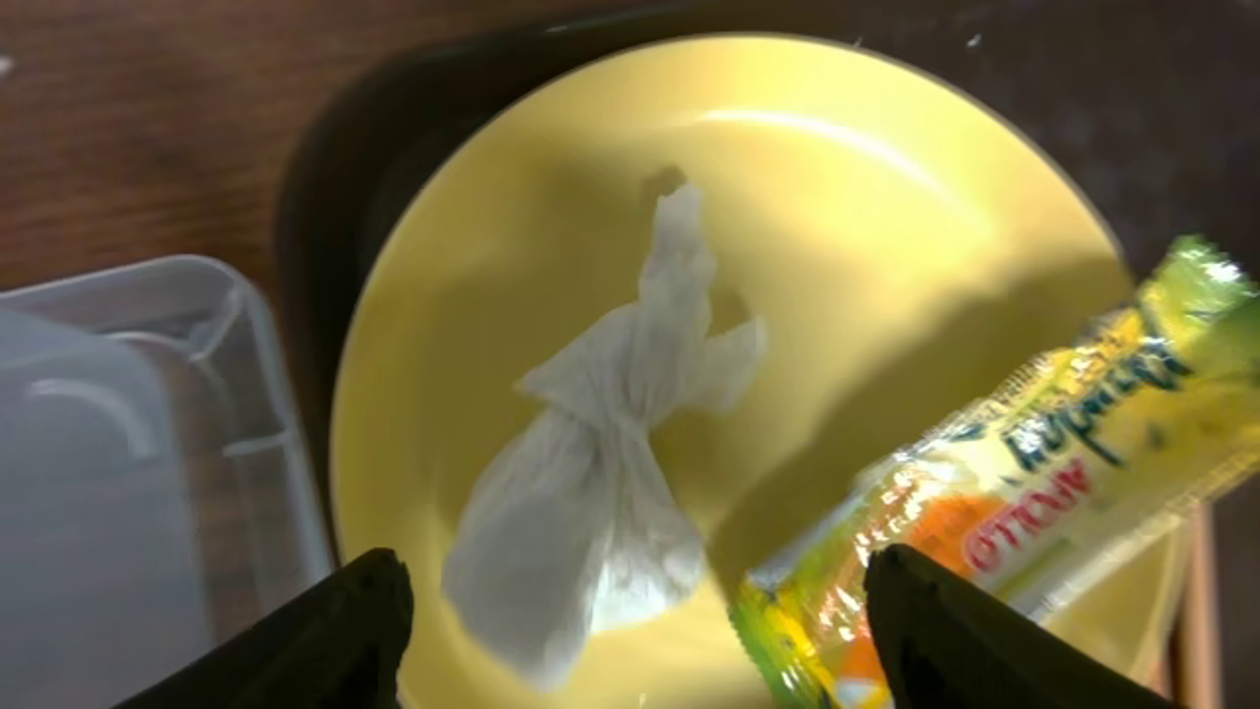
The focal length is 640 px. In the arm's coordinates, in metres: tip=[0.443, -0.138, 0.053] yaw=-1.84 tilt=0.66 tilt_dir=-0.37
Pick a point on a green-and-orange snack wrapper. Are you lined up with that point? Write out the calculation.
Green-and-orange snack wrapper: pixel (1056, 473)
Going straight down, the gripper lands at: (615, 551)
Offset right in the picture ≈ 0.097 m
Offset up in the picture ≈ 0.017 m
Picture right, in the arm's axes = (cos(yaw), sin(yaw)) = (cos(-1.84), sin(-1.84)) = (-0.266, -0.964)
Picture up, in the arm's axes = (-sin(yaw), cos(yaw)) = (0.964, -0.266)
Move = offset right × picture right + offset up × picture up = 0.097 × (-0.266, -0.964) + 0.017 × (0.964, -0.266) = (-0.009, -0.098) m
New position = tip + move = (0.443, -0.138) + (-0.009, -0.098) = (0.434, -0.236) m
Distance to move = √((-0.009)² + (-0.098)²) = 0.098 m
Lined up (within 0.02 m)? 0.098 ≥ 0.02, so no
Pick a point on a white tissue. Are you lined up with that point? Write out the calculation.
White tissue: pixel (575, 560)
Going straight down, the gripper lands at: (615, 551)
Offset right in the picture ≈ -0.008 m
Offset up in the picture ≈ -0.001 m
Picture right, in the arm's axes = (cos(yaw), sin(yaw)) = (cos(-1.84), sin(-1.84)) = (-0.266, -0.964)
Picture up, in the arm's axes = (-sin(yaw), cos(yaw)) = (0.964, -0.266)
Move = offset right × picture right + offset up × picture up = -0.008 × (-0.266, -0.964) + (-0.001) × (0.964, -0.266) = (0.001, 0.008) m
New position = tip + move = (0.443, -0.138) + (0.001, 0.008) = (0.444, -0.130) m
Distance to move = √(0.001² + 0.008²) = 0.008 m
Lined up (within 0.02 m)? 0.008 < 0.02, so yes
